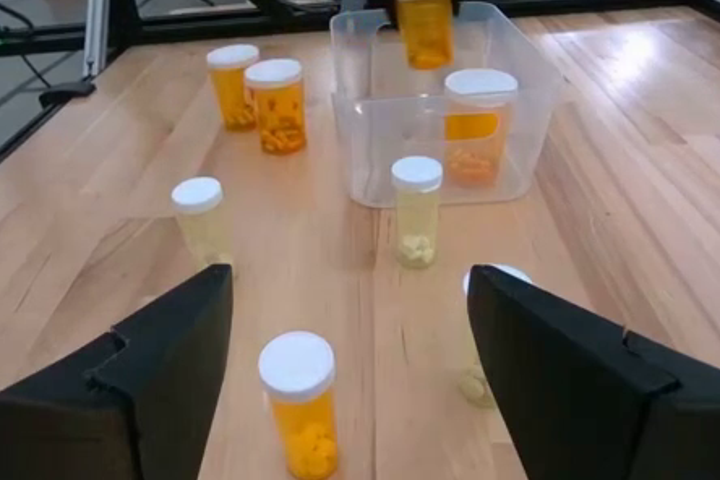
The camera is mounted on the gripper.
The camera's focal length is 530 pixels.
A robot must accept the correct claim about distance to the camera. Which does it accept: the white cap seen at [295, 362] is nearer or the bottle seen at [417, 172] is nearer?
[A] the white cap is nearer [B] the bottle is nearer
[A]
Switching this landscape shot to portrait by rotating it 90 degrees to the right, is the bottle seen at [417, 172] above or below the white cap seen at [295, 362]?
[A] below [B] above
[A]
Rotate the picture so its right edge becomes the top. Is the white cap seen at [295, 362] now below or above the bottle seen at [417, 172]?
[A] below [B] above
[A]
Switching sharp focus from the bottle seen at [417, 172] to the white cap seen at [295, 362], should the focus distance move farther or nearer?
[A] farther [B] nearer
[B]
